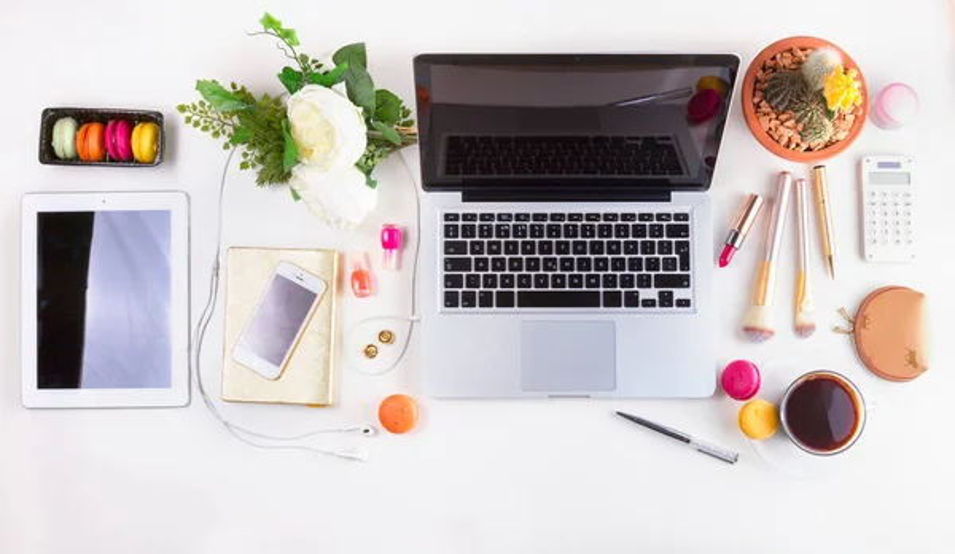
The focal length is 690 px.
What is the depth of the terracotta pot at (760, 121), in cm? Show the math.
Edge pixels: (740, 99), (869, 99)
Actual size parallel to the image plane ≈ 17.3 cm
Apparent size = 869 - 740 = 129 px
Depth = focal length * actual size / apparent size = 690 * 17.3 / 129 = 92.5 cm
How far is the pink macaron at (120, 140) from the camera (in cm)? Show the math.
Edge pixels: (118, 119), (118, 161)
Actual size parallel to the image plane ≈ 5.7 cm
Apparent size = 161 - 119 = 42 px
Depth = focal length * actual size / apparent size = 690 * 5.7 / 42 = 93.6 cm
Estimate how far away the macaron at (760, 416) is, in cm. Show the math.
Edge pixels: (758, 398), (758, 440)
Actual size parallel to the image plane ≈ 5.5 cm
Apparent size = 440 - 398 = 42 px
Depth = focal length * actual size / apparent size = 690 * 5.5 / 42 = 90.4 cm
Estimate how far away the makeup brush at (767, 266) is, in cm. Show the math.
Edge pixels: (778, 173), (759, 339)
Actual size parallel to the image plane ≈ 22.6 cm
Apparent size = sqrt((778 - 759)^2 + (339 - 173)^2) = 167 px
Depth = focal length * actual size / apparent size = 690 * 22.6 / 167 = 93.4 cm
